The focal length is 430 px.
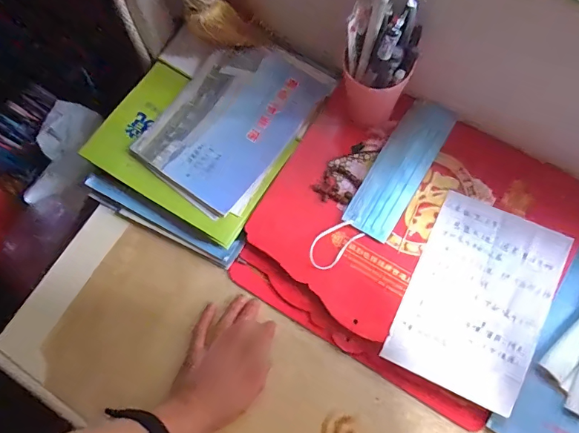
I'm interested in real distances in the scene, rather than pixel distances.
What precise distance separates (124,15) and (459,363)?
543 millimetres

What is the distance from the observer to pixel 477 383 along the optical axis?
45.2cm

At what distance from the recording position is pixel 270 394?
0.496 meters

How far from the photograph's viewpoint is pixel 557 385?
0.467 meters

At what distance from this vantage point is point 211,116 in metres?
0.541

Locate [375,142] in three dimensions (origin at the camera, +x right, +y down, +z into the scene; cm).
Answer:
(10.6, -9.1, 53.3)

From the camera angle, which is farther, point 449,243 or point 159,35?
point 159,35

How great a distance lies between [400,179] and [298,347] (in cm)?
23.0

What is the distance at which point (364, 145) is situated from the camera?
0.535m

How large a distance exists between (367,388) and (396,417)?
0.139ft

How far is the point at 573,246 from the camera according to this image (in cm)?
47.7

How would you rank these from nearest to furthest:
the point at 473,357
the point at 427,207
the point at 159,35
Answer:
the point at 473,357 → the point at 427,207 → the point at 159,35

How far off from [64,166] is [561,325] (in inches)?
27.80

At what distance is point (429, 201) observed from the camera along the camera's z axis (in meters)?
0.506

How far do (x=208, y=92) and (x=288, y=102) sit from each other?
103 mm

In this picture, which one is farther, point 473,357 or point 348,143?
point 348,143

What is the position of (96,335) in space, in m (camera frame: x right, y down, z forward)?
(-0.241, 0.148, 0.540)

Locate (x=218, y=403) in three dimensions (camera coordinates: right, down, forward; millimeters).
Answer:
(-74, 197, 456)

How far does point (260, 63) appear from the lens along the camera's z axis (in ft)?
1.784

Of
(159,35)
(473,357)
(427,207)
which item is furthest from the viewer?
(159,35)

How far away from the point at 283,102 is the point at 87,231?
300 mm

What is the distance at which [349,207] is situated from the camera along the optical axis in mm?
504
